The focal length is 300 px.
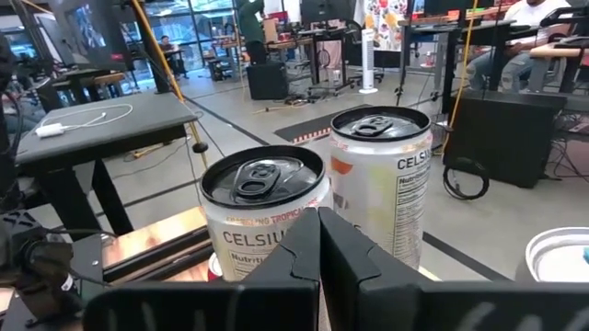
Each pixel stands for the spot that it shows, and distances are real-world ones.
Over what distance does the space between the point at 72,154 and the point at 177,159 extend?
8.131 feet

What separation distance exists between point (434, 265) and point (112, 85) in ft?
12.744

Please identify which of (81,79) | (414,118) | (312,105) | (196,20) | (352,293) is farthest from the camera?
(196,20)

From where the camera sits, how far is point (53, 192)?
29.50 inches

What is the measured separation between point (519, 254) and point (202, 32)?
5649 mm

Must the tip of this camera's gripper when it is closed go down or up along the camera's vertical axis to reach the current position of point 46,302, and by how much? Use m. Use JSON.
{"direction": "down", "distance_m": 0.168}

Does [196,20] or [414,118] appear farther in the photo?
[196,20]

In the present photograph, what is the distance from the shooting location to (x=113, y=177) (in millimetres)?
2892

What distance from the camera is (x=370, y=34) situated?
4378 millimetres

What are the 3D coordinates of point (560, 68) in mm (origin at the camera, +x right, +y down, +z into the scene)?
(1812, -663, 1986)

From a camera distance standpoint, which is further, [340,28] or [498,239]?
[340,28]

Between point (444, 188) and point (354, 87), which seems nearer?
point (444, 188)

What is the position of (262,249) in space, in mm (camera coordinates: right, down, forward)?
(-11, 33, 118)

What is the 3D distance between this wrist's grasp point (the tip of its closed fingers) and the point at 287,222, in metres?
0.014

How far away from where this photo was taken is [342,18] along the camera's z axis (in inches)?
165.80

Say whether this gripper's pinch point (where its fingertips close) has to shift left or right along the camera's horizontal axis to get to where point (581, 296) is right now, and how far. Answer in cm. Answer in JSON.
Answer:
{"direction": "right", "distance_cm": 2.3}

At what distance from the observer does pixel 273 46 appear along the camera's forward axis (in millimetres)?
4647

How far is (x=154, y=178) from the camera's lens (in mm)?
2757

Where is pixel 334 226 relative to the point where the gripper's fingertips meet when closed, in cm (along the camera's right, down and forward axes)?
(0.2, -0.1, -2.2)

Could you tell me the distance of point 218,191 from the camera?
0.421 ft

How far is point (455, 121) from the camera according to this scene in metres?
2.062

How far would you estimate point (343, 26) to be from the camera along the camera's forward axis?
14.306 feet

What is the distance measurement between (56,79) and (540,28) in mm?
3954

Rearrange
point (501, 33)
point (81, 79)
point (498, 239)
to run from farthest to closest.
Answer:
point (81, 79) → point (501, 33) → point (498, 239)

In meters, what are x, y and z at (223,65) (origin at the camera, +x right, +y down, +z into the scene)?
(-1.331, -1.965, 5.768)

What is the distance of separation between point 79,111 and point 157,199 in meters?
1.488

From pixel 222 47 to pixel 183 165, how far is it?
3.368 m
